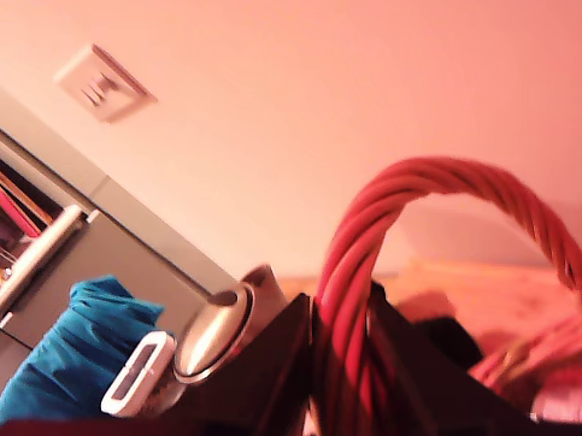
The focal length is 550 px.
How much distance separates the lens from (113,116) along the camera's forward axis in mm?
886

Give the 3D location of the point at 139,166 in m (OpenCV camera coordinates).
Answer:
(-0.266, -0.091, 0.983)

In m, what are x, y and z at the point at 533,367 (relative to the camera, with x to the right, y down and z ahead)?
(0.109, 0.068, 0.245)

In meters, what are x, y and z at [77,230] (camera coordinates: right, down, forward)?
(-0.735, 0.042, 1.965)

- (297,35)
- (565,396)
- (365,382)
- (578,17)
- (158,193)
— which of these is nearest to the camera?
(365,382)

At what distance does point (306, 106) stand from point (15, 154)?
5.169 ft

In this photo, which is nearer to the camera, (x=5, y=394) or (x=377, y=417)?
(x=377, y=417)

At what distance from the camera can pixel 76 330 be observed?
1.088 meters

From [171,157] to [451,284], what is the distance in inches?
21.15

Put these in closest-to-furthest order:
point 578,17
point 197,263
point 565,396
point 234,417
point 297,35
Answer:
point 234,417, point 565,396, point 578,17, point 297,35, point 197,263

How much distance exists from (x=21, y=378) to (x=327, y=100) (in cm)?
80.9

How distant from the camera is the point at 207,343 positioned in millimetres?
549

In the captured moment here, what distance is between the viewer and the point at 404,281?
1.837 feet

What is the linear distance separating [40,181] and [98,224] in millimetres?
236

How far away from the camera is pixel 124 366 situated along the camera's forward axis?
1.106 m

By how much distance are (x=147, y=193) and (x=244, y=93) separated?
0.449 meters

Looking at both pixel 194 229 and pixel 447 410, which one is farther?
pixel 194 229

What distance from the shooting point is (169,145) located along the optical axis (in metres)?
0.866

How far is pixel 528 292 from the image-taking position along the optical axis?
44.1cm

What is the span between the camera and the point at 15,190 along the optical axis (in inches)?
75.75

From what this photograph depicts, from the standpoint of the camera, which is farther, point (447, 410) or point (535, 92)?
point (535, 92)

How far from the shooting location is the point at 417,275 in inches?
22.04

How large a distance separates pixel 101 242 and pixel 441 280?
1680 mm
